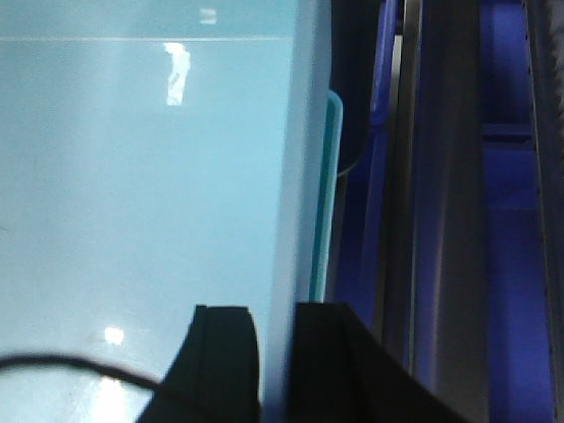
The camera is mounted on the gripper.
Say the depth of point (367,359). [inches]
3.6
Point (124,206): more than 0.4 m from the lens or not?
no
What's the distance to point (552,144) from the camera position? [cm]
36.6
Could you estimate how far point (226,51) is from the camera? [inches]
9.0
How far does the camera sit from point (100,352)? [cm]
21.8
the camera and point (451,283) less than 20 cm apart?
no
